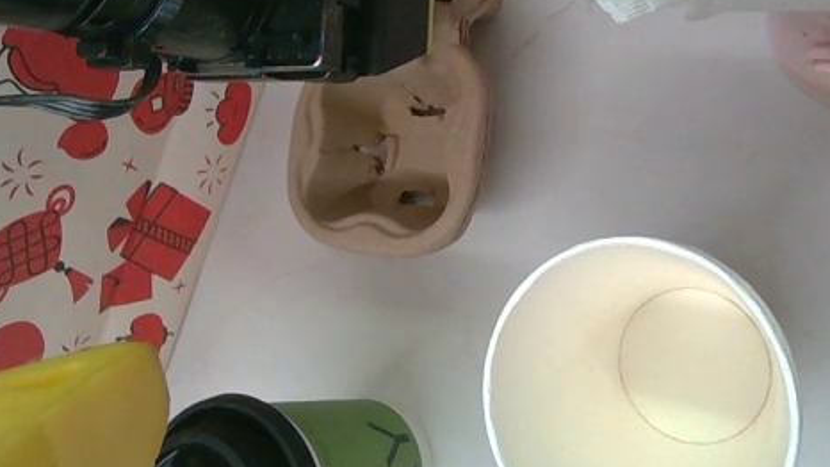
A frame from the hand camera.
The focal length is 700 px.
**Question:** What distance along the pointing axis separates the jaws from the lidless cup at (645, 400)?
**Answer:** The lidless cup at (645, 400): 13.9 cm.

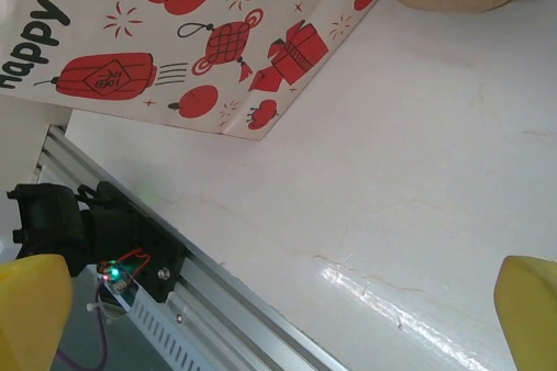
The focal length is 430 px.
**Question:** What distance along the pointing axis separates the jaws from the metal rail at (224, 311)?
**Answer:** The metal rail at (224, 311): 22.9 cm.

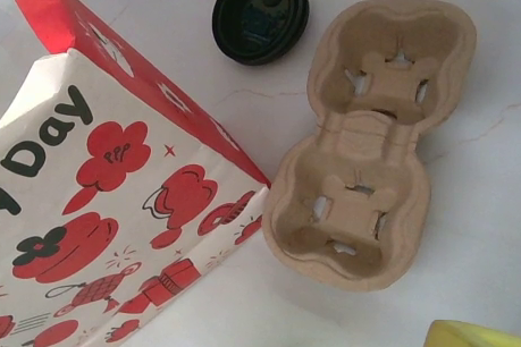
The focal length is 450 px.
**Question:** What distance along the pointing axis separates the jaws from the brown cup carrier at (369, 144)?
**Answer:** The brown cup carrier at (369, 144): 22.0 cm.

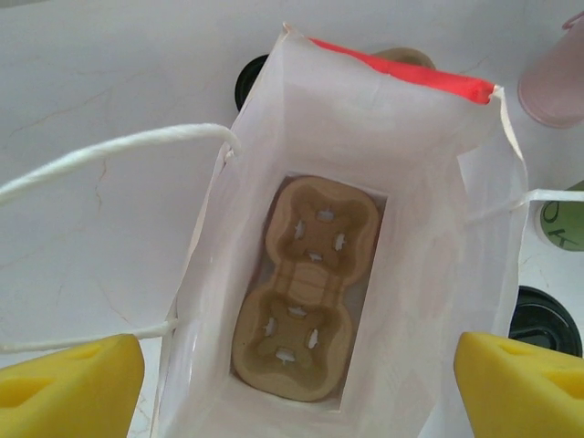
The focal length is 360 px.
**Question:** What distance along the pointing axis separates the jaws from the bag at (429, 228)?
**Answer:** The bag at (429, 228): 14.8 cm.

